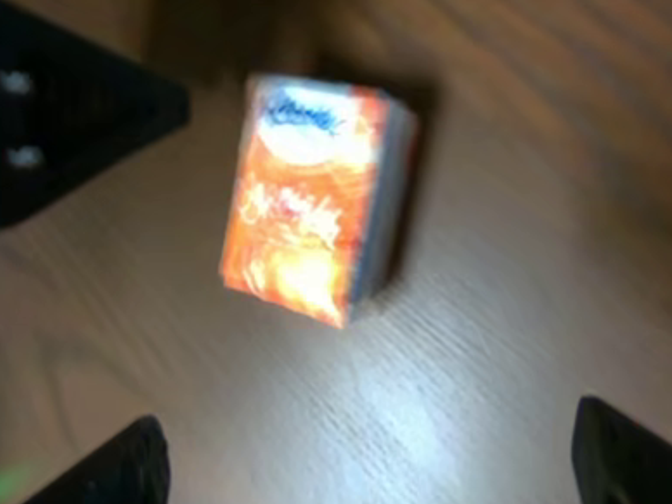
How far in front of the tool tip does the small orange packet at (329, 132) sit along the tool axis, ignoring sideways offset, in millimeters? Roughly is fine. About 97 millimetres
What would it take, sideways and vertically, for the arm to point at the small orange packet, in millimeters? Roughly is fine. Left 9 millimetres, then up 33 millimetres
